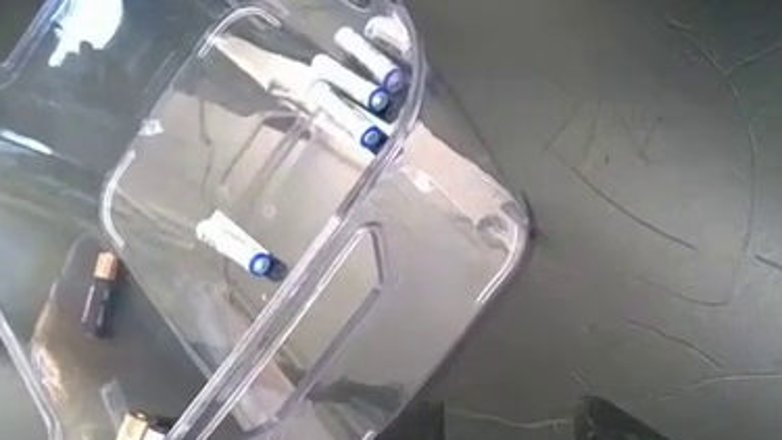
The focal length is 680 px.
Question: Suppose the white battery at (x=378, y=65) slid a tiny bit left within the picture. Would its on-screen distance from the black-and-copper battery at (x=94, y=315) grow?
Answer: no

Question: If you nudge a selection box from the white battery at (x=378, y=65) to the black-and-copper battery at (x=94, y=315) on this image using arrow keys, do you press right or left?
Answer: left

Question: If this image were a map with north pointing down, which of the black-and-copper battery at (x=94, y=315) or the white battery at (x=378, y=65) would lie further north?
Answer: the black-and-copper battery

